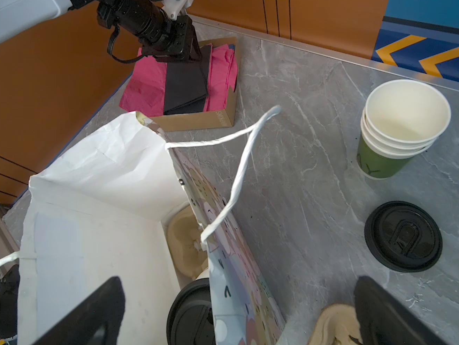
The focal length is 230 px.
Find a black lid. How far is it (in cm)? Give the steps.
Position in the image: (403, 235)
Edge pixels: (379, 261), (427, 213)
Size in the image = √((427 - 379)² + (261 - 213)²) = 68 px
True size ≈ 8.9 cm
Distance = focal length · true size / size in the image = 230 · 8.9 / 68 = 30.1 cm
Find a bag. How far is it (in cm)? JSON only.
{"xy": [108, 194], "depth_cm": 28.0}
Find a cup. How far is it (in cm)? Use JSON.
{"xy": [405, 117], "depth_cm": 30.1}
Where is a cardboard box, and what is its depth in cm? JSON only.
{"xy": [217, 119], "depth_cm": 49.4}
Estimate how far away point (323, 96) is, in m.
0.494
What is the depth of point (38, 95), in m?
0.580
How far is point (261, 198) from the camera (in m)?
0.428
